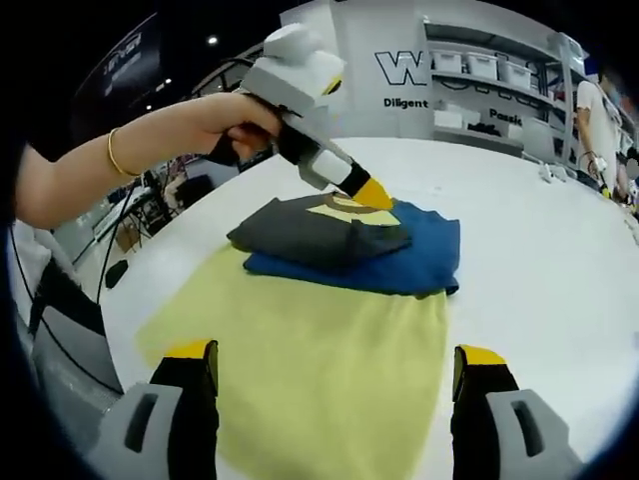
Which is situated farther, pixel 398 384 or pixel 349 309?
pixel 349 309

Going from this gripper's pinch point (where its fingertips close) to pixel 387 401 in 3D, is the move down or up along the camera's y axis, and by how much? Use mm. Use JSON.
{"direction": "down", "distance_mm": 64}

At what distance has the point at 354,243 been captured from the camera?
0.283 metres

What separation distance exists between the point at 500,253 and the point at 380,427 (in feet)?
0.867

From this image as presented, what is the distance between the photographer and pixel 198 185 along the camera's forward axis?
217.2cm

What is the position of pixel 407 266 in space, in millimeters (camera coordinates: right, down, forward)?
(90, 19, 234)

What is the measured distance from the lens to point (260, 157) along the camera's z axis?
215.5 centimetres

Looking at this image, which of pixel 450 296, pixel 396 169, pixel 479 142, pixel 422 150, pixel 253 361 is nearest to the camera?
pixel 253 361

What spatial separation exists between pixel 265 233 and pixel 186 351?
0.904 feet

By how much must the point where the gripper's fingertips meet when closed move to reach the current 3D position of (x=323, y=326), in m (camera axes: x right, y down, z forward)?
(-0.018, 0.019, 0.070)

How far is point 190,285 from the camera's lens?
0.898ft

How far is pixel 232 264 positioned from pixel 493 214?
0.457 m

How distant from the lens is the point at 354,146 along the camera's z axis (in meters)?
0.779

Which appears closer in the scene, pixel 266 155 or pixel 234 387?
pixel 234 387

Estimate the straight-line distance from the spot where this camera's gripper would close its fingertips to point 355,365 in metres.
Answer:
0.056

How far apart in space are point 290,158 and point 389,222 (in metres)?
0.200

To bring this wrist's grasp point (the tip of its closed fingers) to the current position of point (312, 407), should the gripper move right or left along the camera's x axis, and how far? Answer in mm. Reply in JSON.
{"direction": "left", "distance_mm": 26}

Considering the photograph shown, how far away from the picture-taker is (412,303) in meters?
0.198

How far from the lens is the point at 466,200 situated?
344 mm

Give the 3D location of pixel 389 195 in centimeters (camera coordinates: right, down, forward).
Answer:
(11.6, -10.8, 39.4)

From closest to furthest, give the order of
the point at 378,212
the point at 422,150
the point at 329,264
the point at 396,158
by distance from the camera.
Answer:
the point at 329,264, the point at 378,212, the point at 396,158, the point at 422,150

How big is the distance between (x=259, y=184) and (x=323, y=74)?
1.680 ft

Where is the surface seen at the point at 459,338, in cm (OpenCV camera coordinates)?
(12.1, 8.3, 15.9)

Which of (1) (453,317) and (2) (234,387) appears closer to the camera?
(2) (234,387)

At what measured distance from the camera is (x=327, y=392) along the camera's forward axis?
14.5 centimetres

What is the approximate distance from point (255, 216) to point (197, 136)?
0.274 m

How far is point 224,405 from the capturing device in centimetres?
13.7
